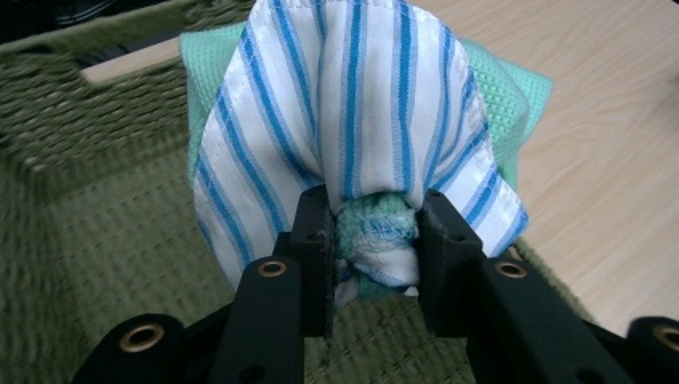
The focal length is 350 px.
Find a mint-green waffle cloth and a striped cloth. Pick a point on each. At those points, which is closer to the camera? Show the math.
Mint-green waffle cloth: at (513, 108), depth ≈ 11.3 cm
Striped cloth: at (348, 112), depth ≈ 8.7 cm
Compare the depths: 8.7 < 11.3
Closer to the camera: striped cloth
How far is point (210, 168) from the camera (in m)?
0.105
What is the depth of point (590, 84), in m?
0.407
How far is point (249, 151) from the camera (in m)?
0.103
